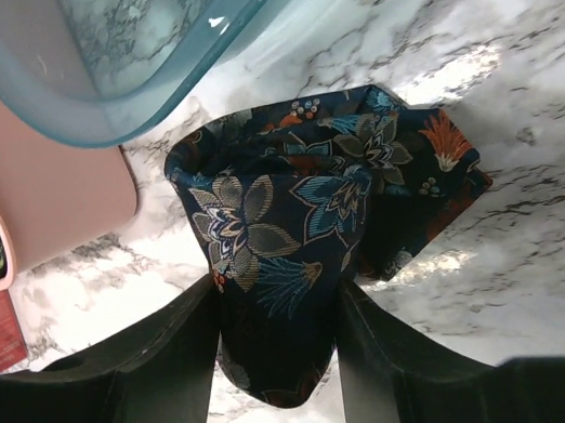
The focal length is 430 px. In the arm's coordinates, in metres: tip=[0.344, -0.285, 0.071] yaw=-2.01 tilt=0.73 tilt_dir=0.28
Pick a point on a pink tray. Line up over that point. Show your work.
Pink tray: pixel (53, 196)
Going straight down, the gripper lands at: (274, 284)
Gap right in the picture ≈ -0.133 m
Gap up in the picture ≈ 0.014 m
Picture right, in the arm's axes = (cos(yaw), sin(yaw)) = (cos(-2.01), sin(-2.01)) = (-0.425, -0.905)
Picture up, in the arm's axes = (-sin(yaw), cos(yaw)) = (0.905, -0.425)
Move = gap right × picture right + gap up × picture up = -0.133 × (-0.425, -0.905) + 0.014 × (0.905, -0.425) = (0.069, 0.114) m
Target = tip + move = (0.344, -0.285) + (0.069, 0.114) = (0.413, -0.171) m
Length of the move = √(0.069² + 0.114²) = 0.133 m
Lined up before the move (within 0.02 m)? 0.133 ≥ 0.02, so no
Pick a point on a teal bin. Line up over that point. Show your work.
Teal bin: pixel (91, 52)
Going straight down, the gripper lands at: (274, 284)
Gap right in the picture ≈ -0.160 m
Gap up in the picture ≈ 0.083 m
Picture right, in the arm's axes = (cos(yaw), sin(yaw)) = (cos(-2.01), sin(-2.01)) = (-0.425, -0.905)
Picture up, in the arm's axes = (-sin(yaw), cos(yaw)) = (0.905, -0.425)
Move = gap right × picture right + gap up × picture up = -0.160 × (-0.425, -0.905) + 0.083 × (0.905, -0.425) = (0.143, 0.110) m
Target = tip + move = (0.344, -0.285) + (0.143, 0.110) = (0.487, -0.175) m
Length of the move = √(0.143² + 0.110²) = 0.180 m
Lined up before the move (within 0.02 m)? 0.180 ≥ 0.02, so no
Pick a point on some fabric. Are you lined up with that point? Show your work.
Fabric: pixel (310, 190)
Going straight down, the gripper lands at: (274, 284)
Gap right in the picture ≈ 0.025 m
Gap up in the picture ≈ 0.041 m
Picture right, in the arm's axes = (cos(yaw), sin(yaw)) = (cos(-2.01), sin(-2.01)) = (-0.425, -0.905)
Picture up, in the arm's axes = (-sin(yaw), cos(yaw)) = (0.905, -0.425)
Move = gap right × picture right + gap up × picture up = 0.025 × (-0.425, -0.905) + 0.041 × (0.905, -0.425) = (0.026, -0.040) m
Target = tip + move = (0.344, -0.285) + (0.026, -0.040) = (0.370, -0.325) m
Length of the move = √(0.026² + (-0.040)²) = 0.048 m
Lined up (within 0.02 m)? 0.048 ≥ 0.02, so no
